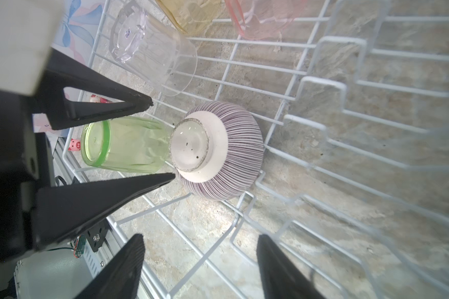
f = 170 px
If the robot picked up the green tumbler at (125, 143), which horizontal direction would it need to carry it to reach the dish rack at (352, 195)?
right
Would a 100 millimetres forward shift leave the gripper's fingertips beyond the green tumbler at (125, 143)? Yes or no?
No
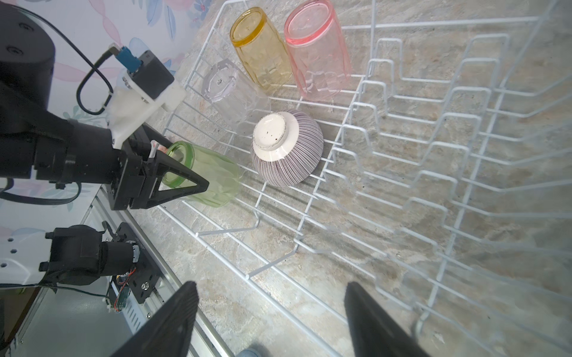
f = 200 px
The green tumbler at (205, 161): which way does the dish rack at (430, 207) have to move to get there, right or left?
left
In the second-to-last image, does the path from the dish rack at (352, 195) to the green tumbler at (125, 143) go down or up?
up
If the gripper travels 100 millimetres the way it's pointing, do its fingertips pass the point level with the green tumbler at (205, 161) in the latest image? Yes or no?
No
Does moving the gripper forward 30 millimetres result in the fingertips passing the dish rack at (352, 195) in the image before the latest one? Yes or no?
No
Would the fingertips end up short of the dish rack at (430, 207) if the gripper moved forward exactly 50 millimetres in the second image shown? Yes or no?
Yes
